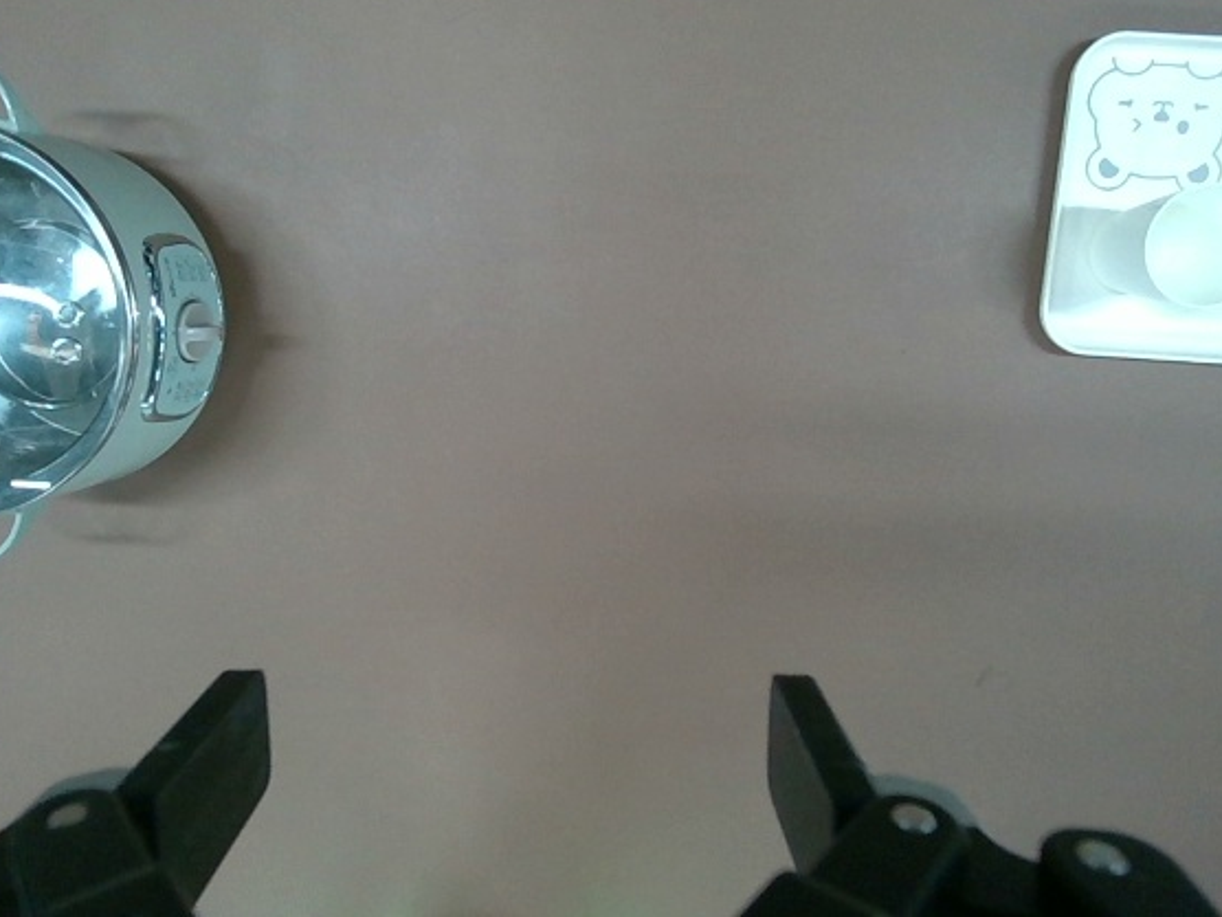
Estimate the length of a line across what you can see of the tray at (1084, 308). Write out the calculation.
Physical size ≈ 22.4 cm
Opposite edges: (1152, 360), (1169, 33)
Size in pixels = √((1169 - 1152)² + (360 - 33)²) = 327 px
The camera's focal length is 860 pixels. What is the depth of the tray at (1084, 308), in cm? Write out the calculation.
Depth = focal length · physical size / size in pixels = 860 · 22.4 / 327 = 58.9 cm
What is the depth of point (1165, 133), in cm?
58.8
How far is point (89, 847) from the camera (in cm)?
10.1
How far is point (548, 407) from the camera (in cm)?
63.4
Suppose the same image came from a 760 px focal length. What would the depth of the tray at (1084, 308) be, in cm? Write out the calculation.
Depth = focal length · physical size / size in pixels = 760 · 22.4 / 327 = 52.1 cm
